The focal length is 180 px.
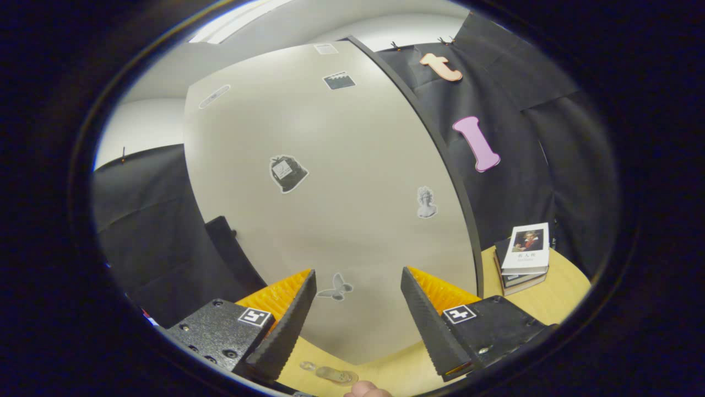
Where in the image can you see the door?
(341,220)

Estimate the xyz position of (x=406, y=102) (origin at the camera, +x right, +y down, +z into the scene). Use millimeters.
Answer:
(94, -200, 257)

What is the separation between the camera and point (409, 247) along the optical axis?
0.28 metres

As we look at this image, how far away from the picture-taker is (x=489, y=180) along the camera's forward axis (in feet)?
2.04

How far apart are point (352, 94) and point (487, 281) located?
742 millimetres

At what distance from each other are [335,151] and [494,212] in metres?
0.79

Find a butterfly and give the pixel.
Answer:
(336, 288)

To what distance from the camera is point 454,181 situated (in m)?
0.27

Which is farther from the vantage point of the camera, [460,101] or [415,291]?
[460,101]

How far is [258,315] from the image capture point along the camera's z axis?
6.2 centimetres

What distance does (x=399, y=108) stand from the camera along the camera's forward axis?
26.0cm

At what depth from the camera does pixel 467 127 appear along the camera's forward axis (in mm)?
622

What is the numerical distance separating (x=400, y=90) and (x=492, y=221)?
75.5cm

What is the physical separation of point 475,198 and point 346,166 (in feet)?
2.18

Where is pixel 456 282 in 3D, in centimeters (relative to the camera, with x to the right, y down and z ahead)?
(22.2, 19.4, 29.7)

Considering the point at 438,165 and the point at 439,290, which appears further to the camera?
the point at 438,165

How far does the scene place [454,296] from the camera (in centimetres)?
8.6

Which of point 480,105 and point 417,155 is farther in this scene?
point 480,105

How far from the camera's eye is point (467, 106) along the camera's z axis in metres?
0.61
